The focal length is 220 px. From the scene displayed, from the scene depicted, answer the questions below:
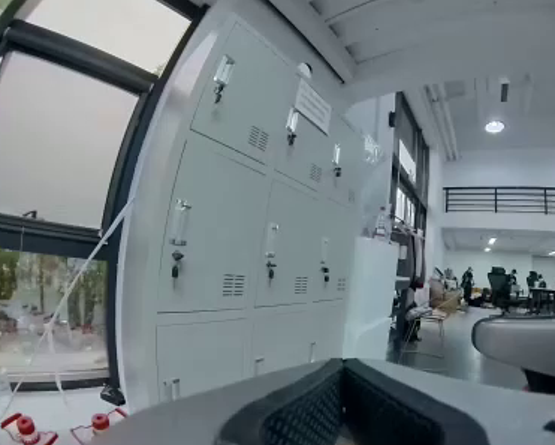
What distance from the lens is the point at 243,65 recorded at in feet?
2.194

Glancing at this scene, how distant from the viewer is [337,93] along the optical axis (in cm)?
180.9

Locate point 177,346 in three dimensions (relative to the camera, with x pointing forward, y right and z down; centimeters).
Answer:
(52.4, -26.7, 30.2)

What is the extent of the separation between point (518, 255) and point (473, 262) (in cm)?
131.8

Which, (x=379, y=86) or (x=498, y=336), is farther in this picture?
(x=379, y=86)

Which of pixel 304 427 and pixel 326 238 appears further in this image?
pixel 326 238

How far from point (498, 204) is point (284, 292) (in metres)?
6.798

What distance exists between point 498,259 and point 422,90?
4.719m

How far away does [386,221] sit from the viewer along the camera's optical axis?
4.305 feet

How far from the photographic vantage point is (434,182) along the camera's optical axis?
15.684 ft

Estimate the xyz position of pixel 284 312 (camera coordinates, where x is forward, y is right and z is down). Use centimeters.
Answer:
(77.6, 1.8, 32.0)

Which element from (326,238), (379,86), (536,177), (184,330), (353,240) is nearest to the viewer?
(184,330)

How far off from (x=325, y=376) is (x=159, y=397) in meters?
0.633

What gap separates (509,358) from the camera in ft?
0.218

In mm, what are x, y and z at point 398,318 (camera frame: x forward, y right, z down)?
(1814, 1130, 917)

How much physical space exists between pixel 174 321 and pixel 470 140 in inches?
298.62

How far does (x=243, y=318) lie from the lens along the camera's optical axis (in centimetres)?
66.3

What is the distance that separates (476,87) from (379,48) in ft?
13.707

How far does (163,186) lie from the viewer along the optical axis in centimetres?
53.4

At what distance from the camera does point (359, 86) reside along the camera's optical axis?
5.735 feet

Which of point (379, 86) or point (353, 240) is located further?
point (379, 86)

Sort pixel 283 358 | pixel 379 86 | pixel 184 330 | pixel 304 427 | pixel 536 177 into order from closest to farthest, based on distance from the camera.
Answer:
1. pixel 304 427
2. pixel 184 330
3. pixel 283 358
4. pixel 379 86
5. pixel 536 177

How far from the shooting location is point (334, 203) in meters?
0.992
